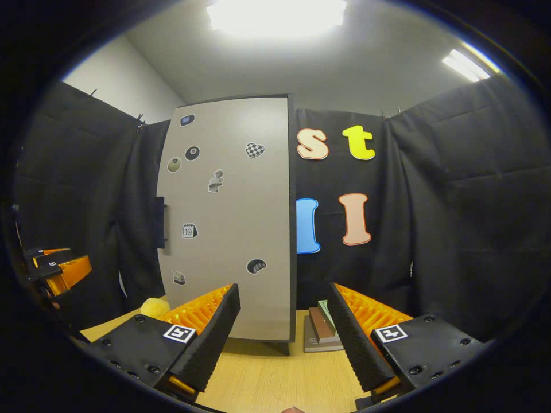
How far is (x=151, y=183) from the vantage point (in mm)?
943

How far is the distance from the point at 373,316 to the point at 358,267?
2.799ft

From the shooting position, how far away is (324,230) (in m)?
0.843

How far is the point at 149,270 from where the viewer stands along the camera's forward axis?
86.4 cm

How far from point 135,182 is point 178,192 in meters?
0.876

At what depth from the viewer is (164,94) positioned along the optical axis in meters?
1.496

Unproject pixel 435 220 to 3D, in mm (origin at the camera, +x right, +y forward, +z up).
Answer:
(709, 584, -66)

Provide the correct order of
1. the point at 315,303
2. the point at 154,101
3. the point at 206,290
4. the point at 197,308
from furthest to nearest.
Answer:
1. the point at 154,101
2. the point at 315,303
3. the point at 206,290
4. the point at 197,308

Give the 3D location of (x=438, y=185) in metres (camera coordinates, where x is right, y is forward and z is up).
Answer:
(0.726, 0.579, 0.114)

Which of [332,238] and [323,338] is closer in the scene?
[323,338]

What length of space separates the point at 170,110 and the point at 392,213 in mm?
2595

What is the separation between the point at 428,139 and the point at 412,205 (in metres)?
0.397

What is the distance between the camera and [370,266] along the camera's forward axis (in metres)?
0.805

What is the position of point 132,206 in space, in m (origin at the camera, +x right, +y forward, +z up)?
(-0.911, 0.908, 0.005)

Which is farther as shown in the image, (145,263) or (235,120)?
(145,263)

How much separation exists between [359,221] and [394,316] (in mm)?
837

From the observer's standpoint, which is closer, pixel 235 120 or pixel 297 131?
pixel 235 120

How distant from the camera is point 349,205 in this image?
2.799ft

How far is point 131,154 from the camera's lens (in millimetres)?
883

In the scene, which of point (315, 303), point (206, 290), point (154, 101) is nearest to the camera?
point (206, 290)

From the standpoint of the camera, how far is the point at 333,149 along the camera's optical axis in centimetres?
90.3

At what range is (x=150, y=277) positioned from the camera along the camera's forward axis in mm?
860

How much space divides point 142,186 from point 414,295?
1.665 m
